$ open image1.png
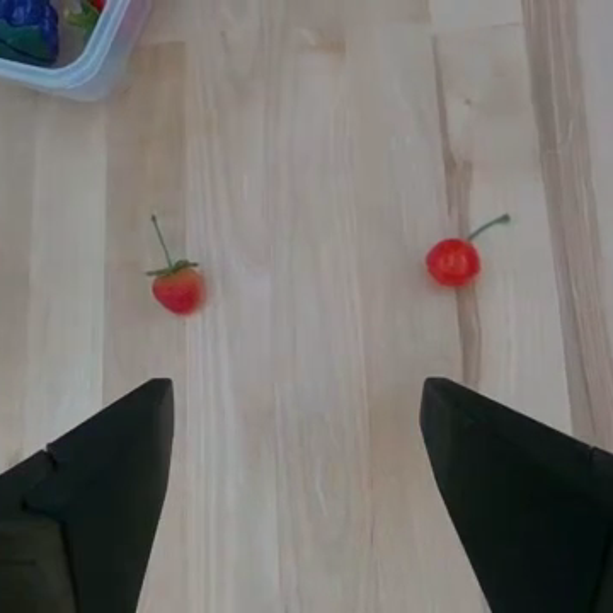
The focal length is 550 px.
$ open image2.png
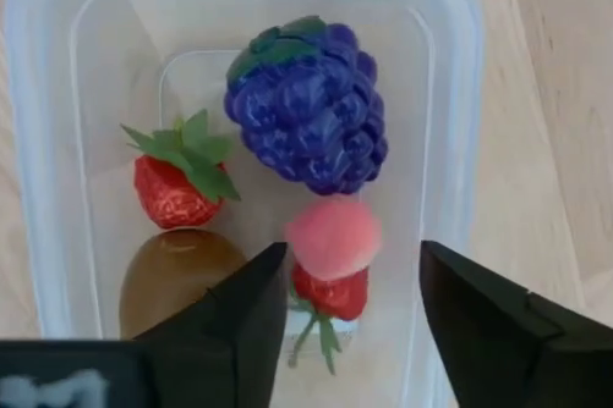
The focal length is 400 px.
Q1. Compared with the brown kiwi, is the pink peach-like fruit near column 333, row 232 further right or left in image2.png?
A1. right

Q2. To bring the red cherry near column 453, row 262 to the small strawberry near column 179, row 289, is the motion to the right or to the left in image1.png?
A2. left

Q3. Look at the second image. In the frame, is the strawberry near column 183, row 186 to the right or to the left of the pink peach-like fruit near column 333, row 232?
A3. left

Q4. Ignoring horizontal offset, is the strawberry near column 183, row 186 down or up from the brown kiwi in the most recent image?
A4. up

